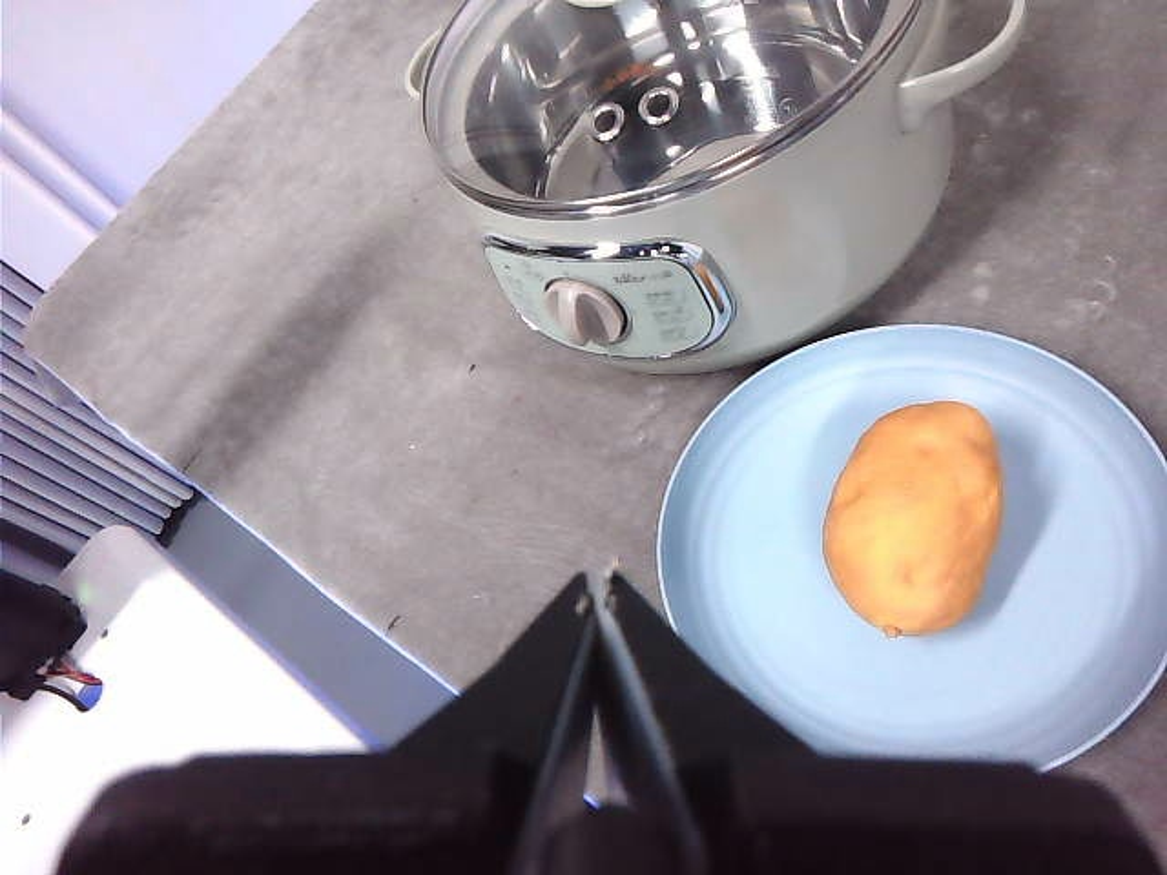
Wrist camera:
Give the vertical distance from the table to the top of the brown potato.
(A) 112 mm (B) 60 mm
B
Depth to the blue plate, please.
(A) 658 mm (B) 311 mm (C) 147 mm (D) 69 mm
B
